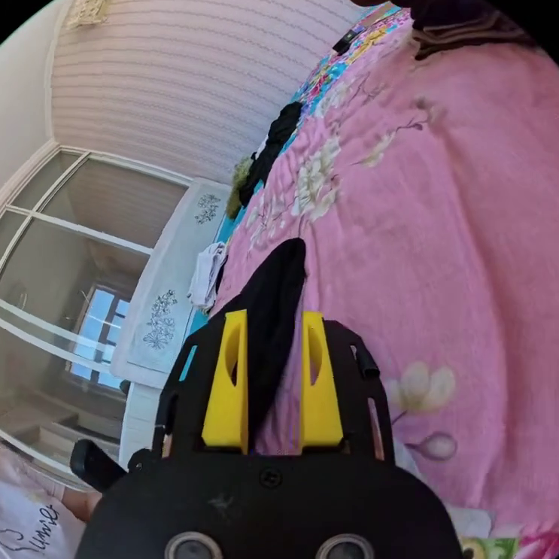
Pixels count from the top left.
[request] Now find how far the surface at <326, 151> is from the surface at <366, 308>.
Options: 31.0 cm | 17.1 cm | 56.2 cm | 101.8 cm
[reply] 31.0 cm
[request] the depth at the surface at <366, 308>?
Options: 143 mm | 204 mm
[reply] 143 mm
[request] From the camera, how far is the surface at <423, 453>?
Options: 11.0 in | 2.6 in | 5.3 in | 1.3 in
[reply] 2.6 in
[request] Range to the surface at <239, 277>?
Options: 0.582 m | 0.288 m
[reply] 0.582 m
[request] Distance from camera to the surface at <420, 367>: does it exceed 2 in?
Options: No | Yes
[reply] Yes
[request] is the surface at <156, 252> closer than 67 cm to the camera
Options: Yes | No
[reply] No
